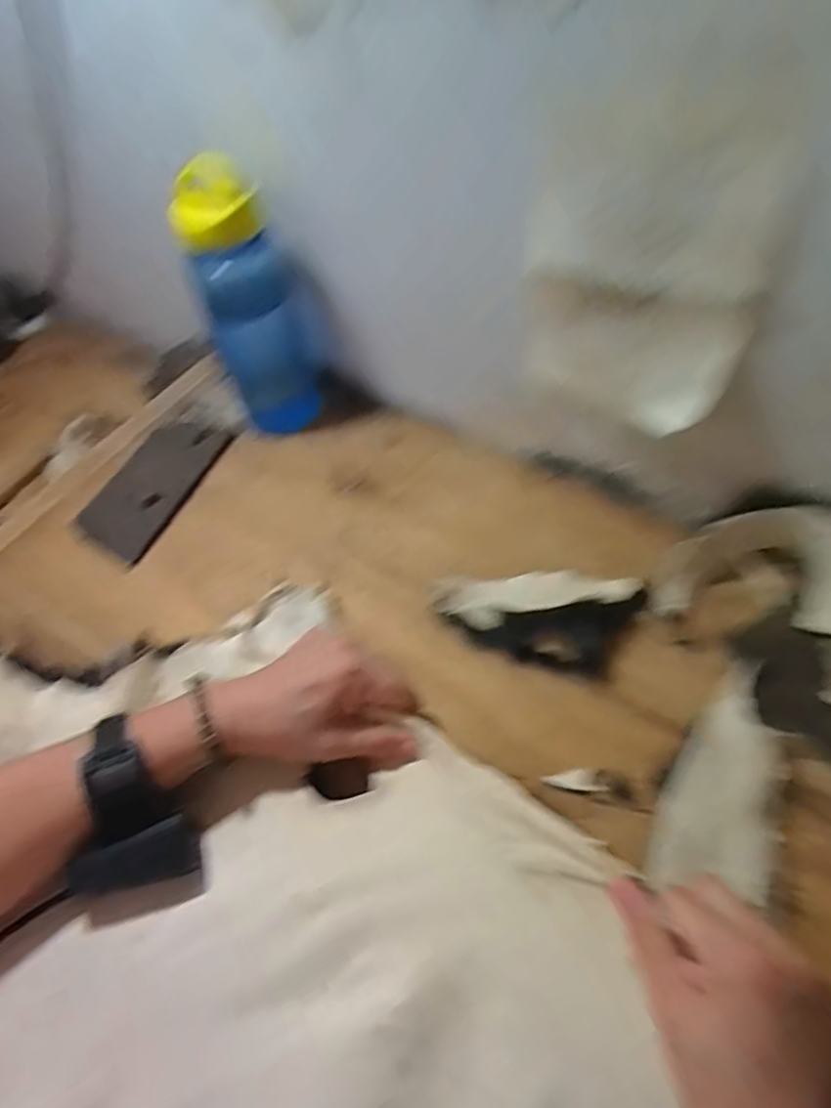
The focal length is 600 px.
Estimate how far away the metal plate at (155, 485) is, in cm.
56.7
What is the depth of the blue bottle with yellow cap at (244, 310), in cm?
53.6
